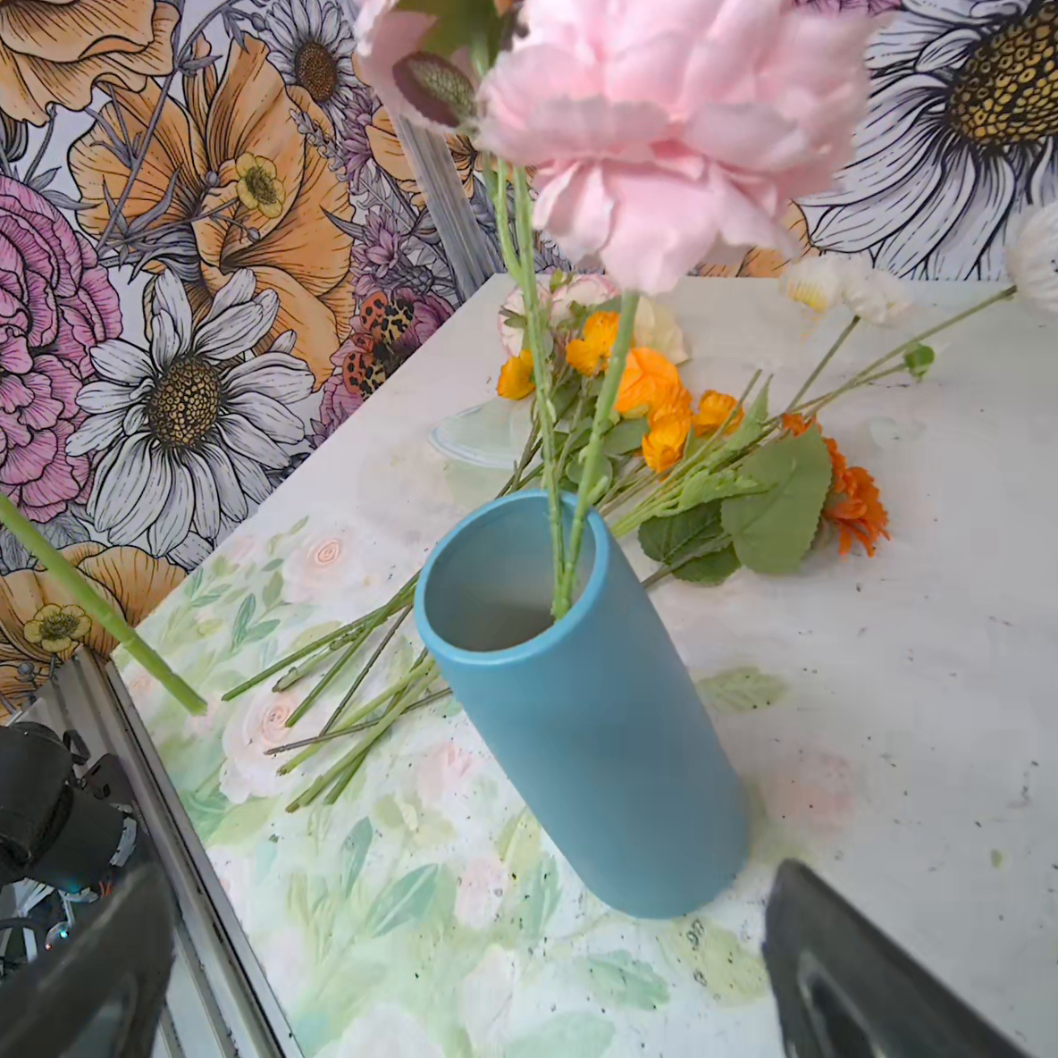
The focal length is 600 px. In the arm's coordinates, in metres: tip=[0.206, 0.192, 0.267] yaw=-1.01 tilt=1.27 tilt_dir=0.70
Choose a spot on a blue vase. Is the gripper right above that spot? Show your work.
Blue vase: at (576, 694)
Where the gripper would land: below the picture
Offset right in the picture ~ 0.009 m
Offset up in the picture ~ 0.071 m
Picture right, in the arm's axes = (cos(yaw), sin(yaw)) = (cos(-1.01), sin(-1.01)) = (0.532, -0.847)
Picture up, in the arm's axes = (-sin(yaw), cos(yaw)) = (0.847, 0.532)
Move = offset right * picture right + offset up * picture up = 0.009 * (0.532, -0.847) + 0.071 * (0.847, 0.532) = (0.065, 0.030) m
New position = tip + move = (0.206, 0.192) + (0.065, 0.030) = (0.271, 0.222) m
Distance to move = sqrt(0.065**2 + 0.030**2) = 0.072 m
Lined up (within 0.02 m)? 0.072 >= 0.02, so no
